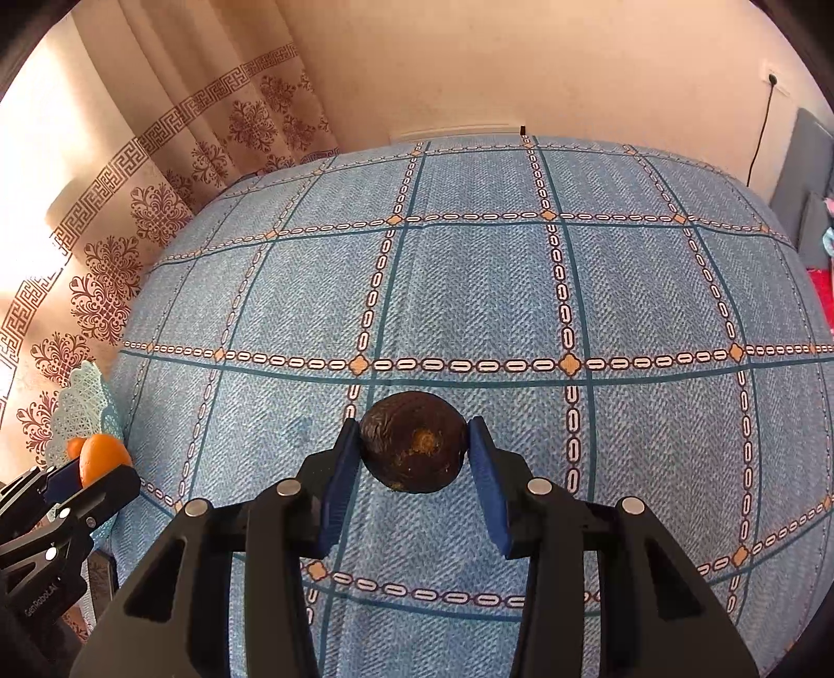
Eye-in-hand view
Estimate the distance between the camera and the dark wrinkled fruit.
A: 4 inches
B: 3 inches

A

